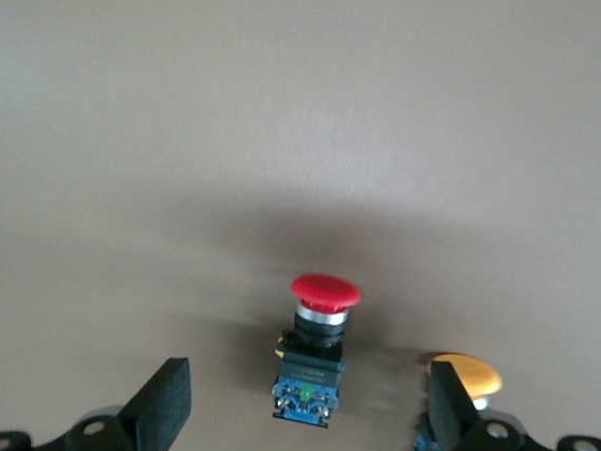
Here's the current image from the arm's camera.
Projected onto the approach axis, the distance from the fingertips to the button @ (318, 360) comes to 0.058 m.
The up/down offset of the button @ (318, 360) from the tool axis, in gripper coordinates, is 0.023 m down.
